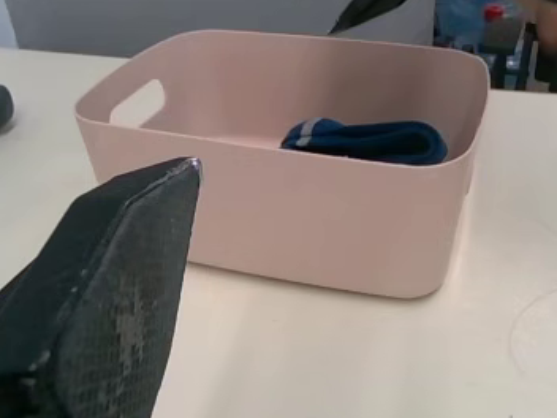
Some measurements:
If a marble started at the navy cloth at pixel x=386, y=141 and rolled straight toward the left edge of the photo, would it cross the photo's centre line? yes
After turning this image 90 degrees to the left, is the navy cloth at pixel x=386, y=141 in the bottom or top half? top
